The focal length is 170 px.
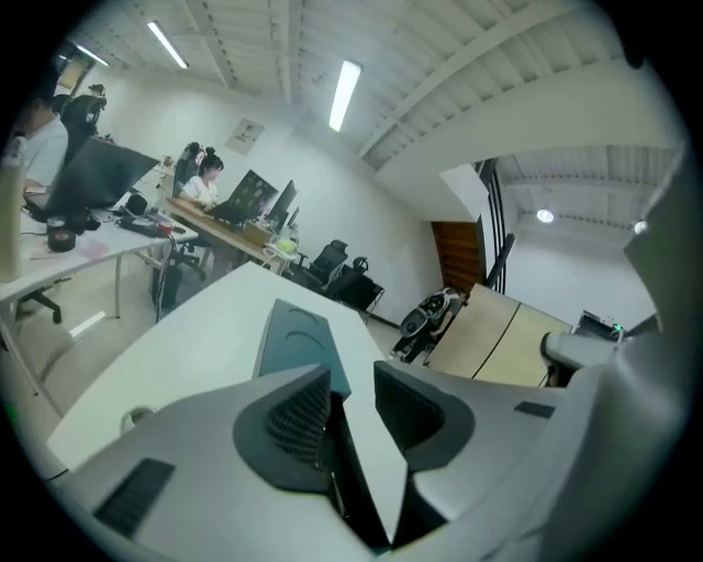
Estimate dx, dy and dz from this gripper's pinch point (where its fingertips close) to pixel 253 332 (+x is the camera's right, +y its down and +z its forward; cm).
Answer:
(-26.0, 8.0, 27.1)

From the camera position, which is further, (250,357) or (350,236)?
(350,236)

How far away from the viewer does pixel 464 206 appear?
98.43 inches

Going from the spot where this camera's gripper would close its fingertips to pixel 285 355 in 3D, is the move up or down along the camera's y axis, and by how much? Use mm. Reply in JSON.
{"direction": "down", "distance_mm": 80}

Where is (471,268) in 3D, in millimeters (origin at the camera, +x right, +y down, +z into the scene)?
(3247, -322, 3941)

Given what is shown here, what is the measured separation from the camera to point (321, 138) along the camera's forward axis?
2.903 meters

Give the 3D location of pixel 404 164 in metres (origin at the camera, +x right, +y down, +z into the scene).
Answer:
(0.934, -2.052, 2.516)

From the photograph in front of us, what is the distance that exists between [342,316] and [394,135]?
128.74 inches

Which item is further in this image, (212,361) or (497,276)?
(497,276)

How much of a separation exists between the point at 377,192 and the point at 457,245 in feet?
8.293

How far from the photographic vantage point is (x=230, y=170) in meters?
2.490

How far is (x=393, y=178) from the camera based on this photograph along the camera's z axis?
122.41 inches

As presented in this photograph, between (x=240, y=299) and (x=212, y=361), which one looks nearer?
(x=212, y=361)

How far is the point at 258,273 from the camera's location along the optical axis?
728 millimetres

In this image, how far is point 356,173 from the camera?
3422mm

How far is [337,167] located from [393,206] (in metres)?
1.660

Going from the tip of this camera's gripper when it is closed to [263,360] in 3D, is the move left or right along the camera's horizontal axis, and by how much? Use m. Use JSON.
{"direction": "left", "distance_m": 0.147}

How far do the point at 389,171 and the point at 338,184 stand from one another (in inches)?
44.04

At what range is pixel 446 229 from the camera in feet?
13.364

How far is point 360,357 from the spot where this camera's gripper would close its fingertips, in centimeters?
51.2

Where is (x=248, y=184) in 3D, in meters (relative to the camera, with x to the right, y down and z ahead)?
(-0.764, -0.710, 1.024)

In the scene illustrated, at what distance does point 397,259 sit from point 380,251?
0.558m

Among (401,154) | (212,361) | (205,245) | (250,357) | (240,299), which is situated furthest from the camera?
(401,154)

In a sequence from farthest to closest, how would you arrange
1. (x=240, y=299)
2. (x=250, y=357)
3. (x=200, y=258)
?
(x=200, y=258), (x=240, y=299), (x=250, y=357)

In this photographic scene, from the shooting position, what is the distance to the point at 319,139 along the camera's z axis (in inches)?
114.08

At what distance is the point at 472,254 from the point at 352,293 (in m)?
3.240

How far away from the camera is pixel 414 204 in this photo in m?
3.669
